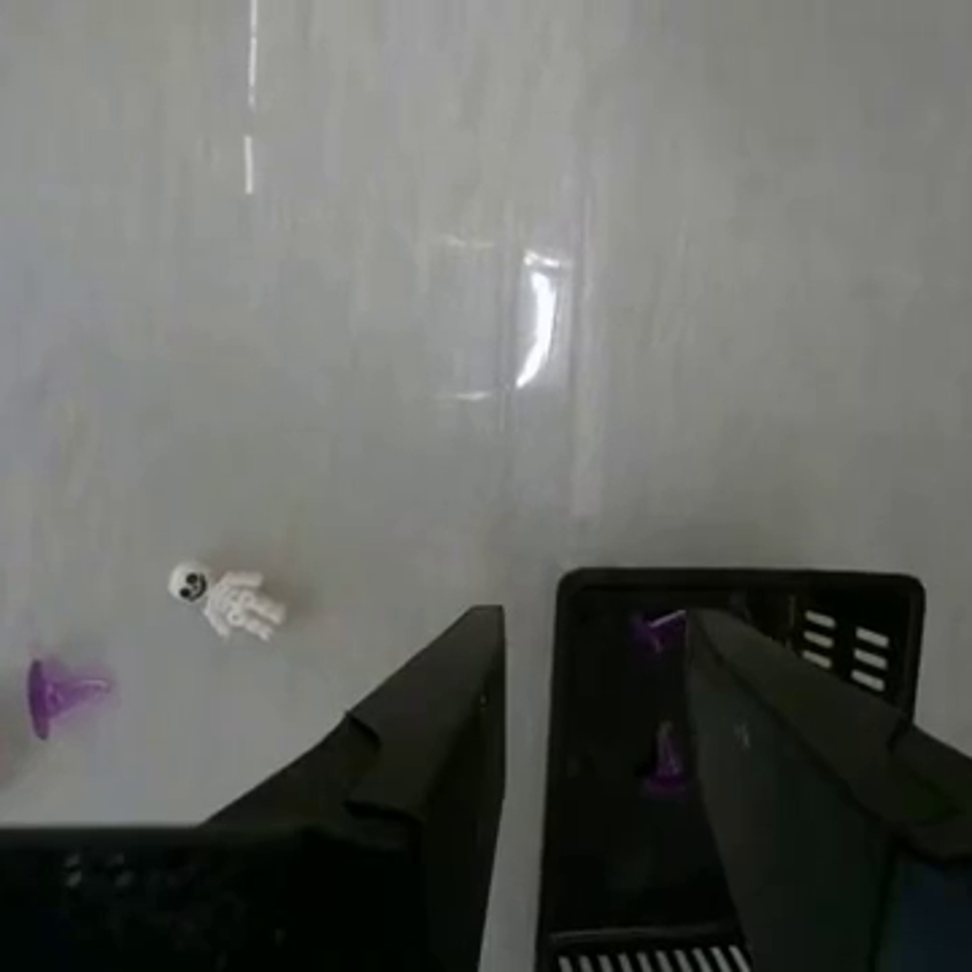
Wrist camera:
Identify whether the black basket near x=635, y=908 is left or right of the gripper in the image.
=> The answer is right.
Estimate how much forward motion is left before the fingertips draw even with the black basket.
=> About 14 cm, forward only.
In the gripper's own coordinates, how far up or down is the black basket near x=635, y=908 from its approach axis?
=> It's 19 cm down in the gripper's frame.
